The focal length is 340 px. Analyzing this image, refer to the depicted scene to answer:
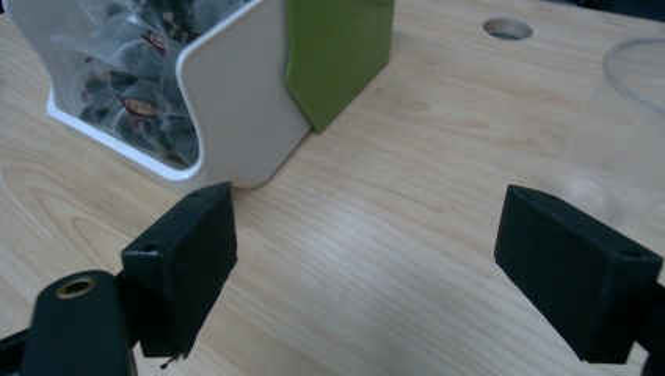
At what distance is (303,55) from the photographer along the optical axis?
203 millimetres

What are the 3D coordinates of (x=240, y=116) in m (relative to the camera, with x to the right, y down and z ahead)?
(-0.048, -0.039, 0.182)

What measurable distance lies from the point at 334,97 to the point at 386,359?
0.182 metres

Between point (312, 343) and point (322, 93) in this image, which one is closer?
point (312, 343)

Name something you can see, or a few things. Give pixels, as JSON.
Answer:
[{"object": "clear plastic cup", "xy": [628, 102]}]

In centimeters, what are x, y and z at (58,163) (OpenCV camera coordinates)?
(-20.8, -1.9, 25.8)

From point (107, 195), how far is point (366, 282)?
189 mm

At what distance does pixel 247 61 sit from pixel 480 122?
19.1 cm

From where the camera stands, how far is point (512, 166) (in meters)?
0.242

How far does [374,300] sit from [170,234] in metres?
0.140

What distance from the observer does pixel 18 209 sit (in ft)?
0.762

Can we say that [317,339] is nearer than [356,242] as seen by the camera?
Yes

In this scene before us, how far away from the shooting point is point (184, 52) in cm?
13.5

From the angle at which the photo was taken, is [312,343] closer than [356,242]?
Yes

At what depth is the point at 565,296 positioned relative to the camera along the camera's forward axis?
0.238ft

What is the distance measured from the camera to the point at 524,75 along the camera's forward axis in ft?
1.012

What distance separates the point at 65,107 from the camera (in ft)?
0.687

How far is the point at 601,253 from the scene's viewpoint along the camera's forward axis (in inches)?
2.51
